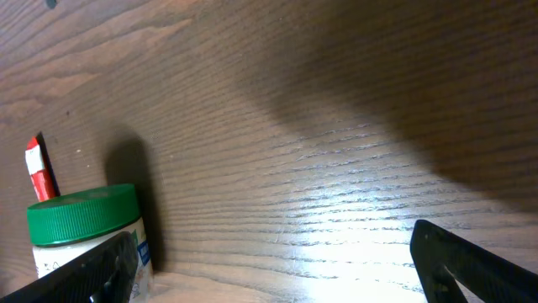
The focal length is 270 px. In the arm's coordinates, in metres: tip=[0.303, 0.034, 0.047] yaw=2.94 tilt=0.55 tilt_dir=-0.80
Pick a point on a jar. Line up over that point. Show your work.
Jar: at (77, 219)
Spot straight below the gripper: (317, 201)
Gap right in the picture: about -0.136 m
Gap up in the picture: about -0.018 m
Picture right, in the arm's axes = (cos(yaw), sin(yaw)) = (cos(2.94), sin(2.94)) = (-0.980, 0.200)
Picture up, in the arm's axes = (-sin(yaw), cos(yaw)) = (-0.200, -0.980)
Move = gap right * picture right + gap up * picture up = -0.136 * (-0.980, 0.200) + (-0.018) * (-0.200, -0.980) = (0.137, -0.010) m
Goal = tip + move = (0.303, 0.034) + (0.137, -0.010) = (0.440, 0.024) m
Length of the move = sqrt(0.137^2 + (-0.010)^2) = 0.137 m
Lined up before moving (within 0.02 m)? 0.137 >= 0.02, so no
